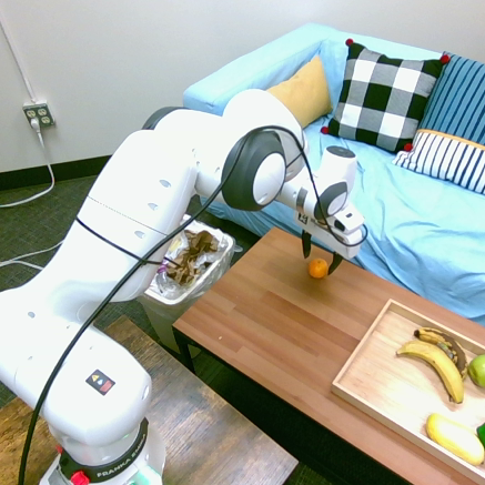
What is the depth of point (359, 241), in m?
1.08
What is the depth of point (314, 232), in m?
1.15
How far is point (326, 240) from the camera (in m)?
1.13
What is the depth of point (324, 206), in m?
0.94
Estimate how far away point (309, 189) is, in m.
0.94
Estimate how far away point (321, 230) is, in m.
1.13
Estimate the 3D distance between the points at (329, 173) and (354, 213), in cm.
15.6
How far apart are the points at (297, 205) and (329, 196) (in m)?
0.07
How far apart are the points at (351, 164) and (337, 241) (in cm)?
20.5
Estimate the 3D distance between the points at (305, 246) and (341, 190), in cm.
29.2
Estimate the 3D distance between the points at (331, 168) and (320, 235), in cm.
22.7
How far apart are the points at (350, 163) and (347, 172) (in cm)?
2.0
